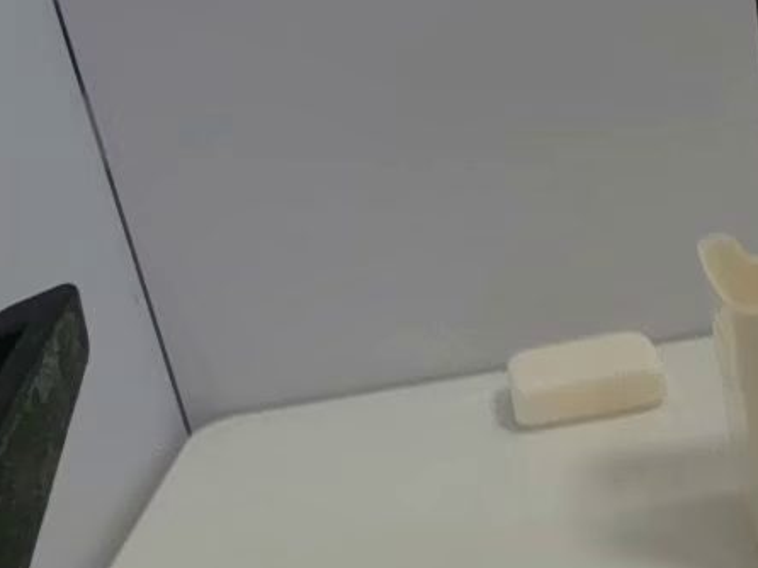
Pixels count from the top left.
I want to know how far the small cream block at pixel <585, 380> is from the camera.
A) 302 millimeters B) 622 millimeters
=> B
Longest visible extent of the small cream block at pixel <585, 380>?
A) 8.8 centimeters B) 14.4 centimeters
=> A
